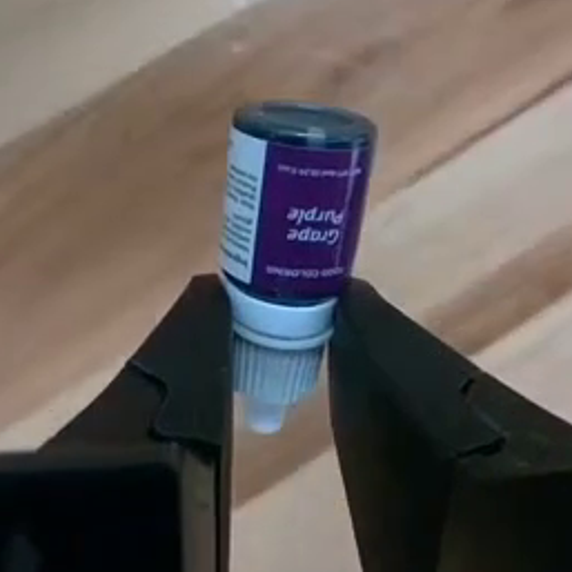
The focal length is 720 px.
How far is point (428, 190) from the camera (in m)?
0.141
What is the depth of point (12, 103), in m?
0.113
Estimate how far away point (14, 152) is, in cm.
11.5
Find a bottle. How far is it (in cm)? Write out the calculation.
Pixel: (303, 143)
Edge pixels: (222, 261), (350, 275)
Size in the image = sqrt((350 - 222)^2 + (275 - 261)^2) = 129 px
Physical size: about 1.7 cm
Distance from the camera = focal length * physical size / size in the image = 720 * 1.7 / 129 = 9.5 cm
